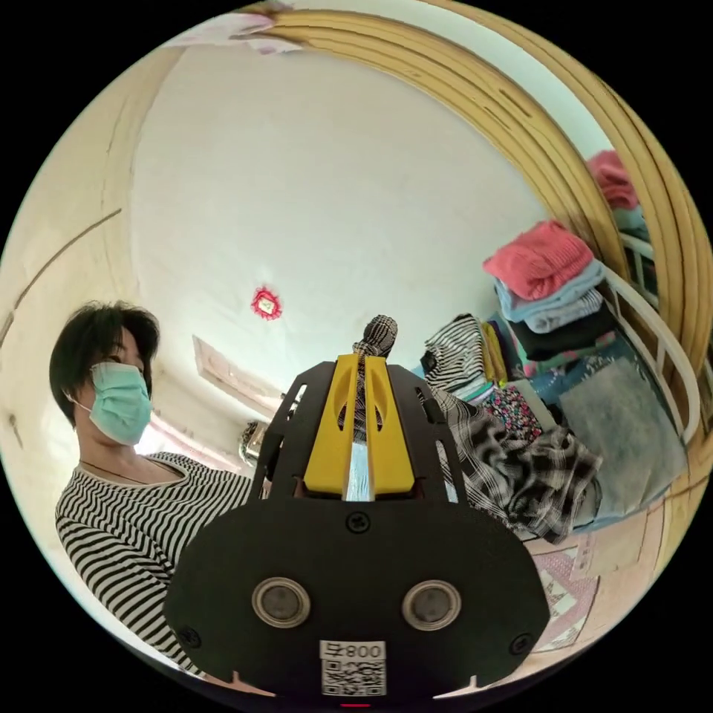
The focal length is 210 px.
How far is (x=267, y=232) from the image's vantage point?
890mm

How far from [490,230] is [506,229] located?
0.073m

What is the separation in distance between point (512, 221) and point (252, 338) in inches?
70.21

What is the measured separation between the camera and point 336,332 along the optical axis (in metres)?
1.290

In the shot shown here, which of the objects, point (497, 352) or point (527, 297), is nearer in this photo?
point (527, 297)

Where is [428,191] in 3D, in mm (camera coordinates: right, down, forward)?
(278, -669, 631)

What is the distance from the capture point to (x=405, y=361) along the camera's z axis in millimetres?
1334

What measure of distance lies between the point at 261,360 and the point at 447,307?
4.990 ft

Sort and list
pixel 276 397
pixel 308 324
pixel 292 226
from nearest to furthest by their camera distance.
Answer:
pixel 292 226 < pixel 308 324 < pixel 276 397

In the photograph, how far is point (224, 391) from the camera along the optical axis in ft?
8.043

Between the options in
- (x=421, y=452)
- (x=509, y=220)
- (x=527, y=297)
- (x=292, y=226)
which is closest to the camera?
(x=421, y=452)

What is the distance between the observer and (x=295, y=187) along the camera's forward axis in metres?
0.712

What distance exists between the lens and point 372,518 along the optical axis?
0.045 meters

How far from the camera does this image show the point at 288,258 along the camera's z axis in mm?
985

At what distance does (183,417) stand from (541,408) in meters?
4.632

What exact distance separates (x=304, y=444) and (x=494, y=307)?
3.709ft

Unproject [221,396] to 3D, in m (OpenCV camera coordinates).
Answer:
(-1.971, 0.493, 2.619)

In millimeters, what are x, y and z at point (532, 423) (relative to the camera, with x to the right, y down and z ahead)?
(401, 141, 366)

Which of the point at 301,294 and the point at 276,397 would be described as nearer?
the point at 301,294

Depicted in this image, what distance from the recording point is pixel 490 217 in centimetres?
62.4

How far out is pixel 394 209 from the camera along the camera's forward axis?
2.359ft

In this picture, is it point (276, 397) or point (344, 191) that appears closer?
point (344, 191)

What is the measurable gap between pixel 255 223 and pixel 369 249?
0.615 metres
